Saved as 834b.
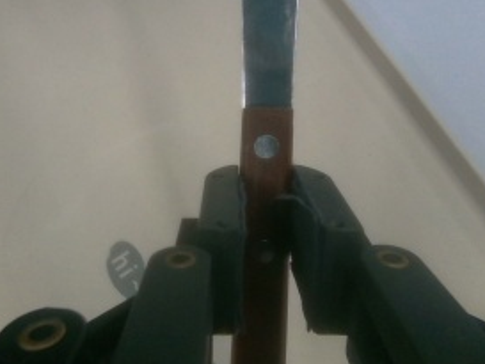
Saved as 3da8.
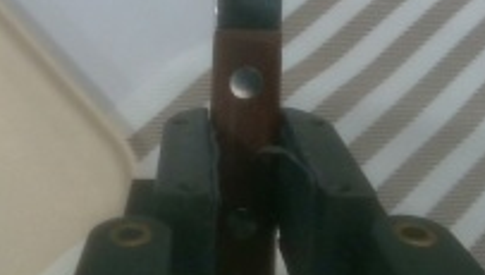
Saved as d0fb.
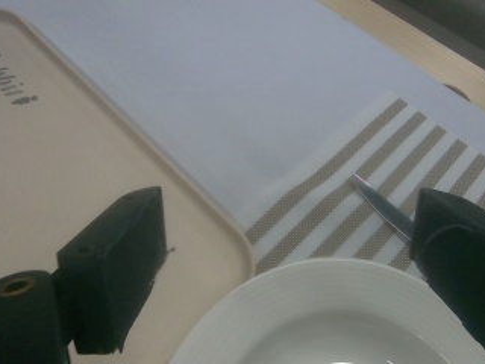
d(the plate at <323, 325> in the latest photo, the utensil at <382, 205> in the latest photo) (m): 0.117
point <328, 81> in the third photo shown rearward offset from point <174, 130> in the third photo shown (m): 0.044
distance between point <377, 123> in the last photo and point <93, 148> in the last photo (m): 0.258
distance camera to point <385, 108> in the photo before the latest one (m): 0.260
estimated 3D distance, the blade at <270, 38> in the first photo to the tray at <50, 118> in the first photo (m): 0.184
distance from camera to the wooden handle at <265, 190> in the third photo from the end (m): 0.089
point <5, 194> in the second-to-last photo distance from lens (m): 0.214
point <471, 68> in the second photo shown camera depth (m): 0.275
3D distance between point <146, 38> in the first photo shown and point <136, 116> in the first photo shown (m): 0.056
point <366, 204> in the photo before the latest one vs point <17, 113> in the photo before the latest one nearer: point <366, 204> in the photo before the latest one
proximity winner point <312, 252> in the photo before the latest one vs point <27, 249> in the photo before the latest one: point <312, 252> in the photo before the latest one
